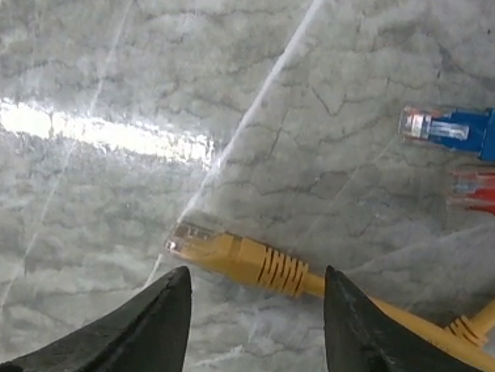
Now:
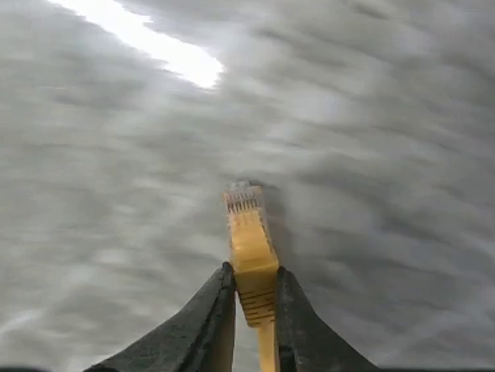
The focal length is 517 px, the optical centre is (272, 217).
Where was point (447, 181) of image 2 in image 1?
[48, 217]
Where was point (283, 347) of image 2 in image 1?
on the gripper
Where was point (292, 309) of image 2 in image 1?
on the gripper
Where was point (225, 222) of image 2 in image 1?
moved
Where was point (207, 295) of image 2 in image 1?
on the gripper
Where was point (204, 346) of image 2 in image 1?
on the gripper
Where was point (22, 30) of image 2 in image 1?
out of view
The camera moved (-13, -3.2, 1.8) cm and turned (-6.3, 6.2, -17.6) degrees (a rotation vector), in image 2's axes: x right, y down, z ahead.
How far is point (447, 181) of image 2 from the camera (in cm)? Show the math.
Match in image 1: (48, 217)
Lens distortion: small
Without the rotation = (48, 217) rotated by (6.3, -6.2, 17.6) degrees = (-4, 78)
Shift in x = -4 − 447 = -451 px
Pixels from centre = -4 − 272 = -276 px
Depth = (focal length × move right − pixels from centre × move ahead) / shift = (517 × (-13) − (-276) × 1.8) / (-451) = (-6721 − (-496.8)) / (-451) = -6224.2 / (-451) = 13.8 cm
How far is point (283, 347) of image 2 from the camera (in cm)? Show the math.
Match in image 1: it moves with the camera, so can't triangulate
Estimated depth ≈ 9.0 cm
